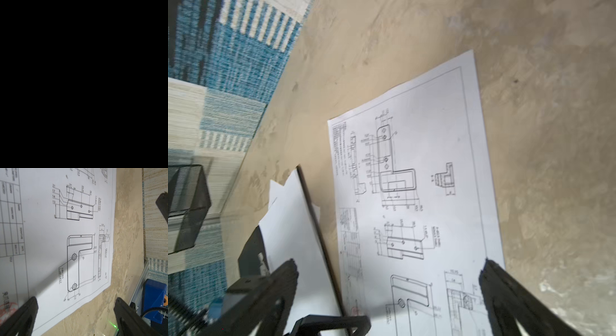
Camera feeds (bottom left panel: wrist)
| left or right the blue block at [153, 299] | right |
